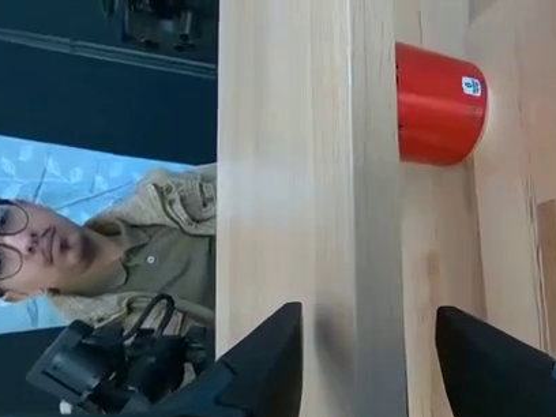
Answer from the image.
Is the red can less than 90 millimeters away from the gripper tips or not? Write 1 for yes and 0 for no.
0
